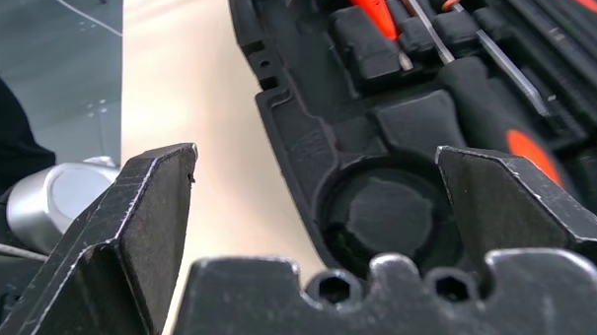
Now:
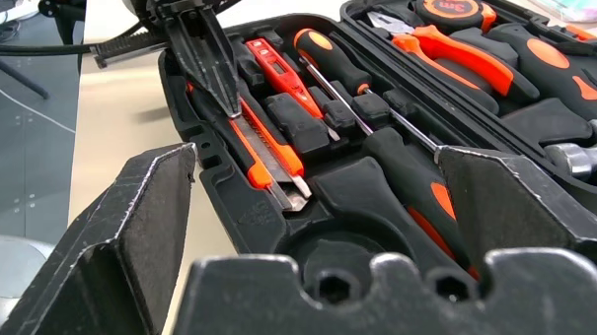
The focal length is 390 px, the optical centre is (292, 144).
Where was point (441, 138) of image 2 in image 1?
[537, 72]
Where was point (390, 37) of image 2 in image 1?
out of view
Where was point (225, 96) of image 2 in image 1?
[291, 7]
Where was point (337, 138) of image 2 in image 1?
[409, 65]
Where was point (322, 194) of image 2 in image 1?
[380, 129]
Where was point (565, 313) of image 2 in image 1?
on the gripper
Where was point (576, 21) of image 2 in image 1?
out of view
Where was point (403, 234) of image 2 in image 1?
hidden
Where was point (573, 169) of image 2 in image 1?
out of view
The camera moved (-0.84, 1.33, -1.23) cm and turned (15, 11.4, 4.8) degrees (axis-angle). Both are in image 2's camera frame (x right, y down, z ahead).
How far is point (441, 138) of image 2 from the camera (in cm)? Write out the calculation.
In image 1: (537, 72)
Lens distortion: small
Corrected for the turn = (537, 72) rotated by (-15, -11.4, -4.8) degrees = (434, 162)
Disparity in y = 162 − 138 = 24 px
Pixels from centre = 162 − 144 = 18 px
Depth = (focal length × move down − pixels from centre × move ahead) / disparity = (390 × 1.33 − 18 × (-1.23)) / 24 = (518.7 − (-22.14)) / 24 = 540.84 / 24 = 22.5 cm
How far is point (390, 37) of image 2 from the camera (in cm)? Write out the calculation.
In image 1: out of view, so can't triangulate
Depth ≈ 30.5 cm
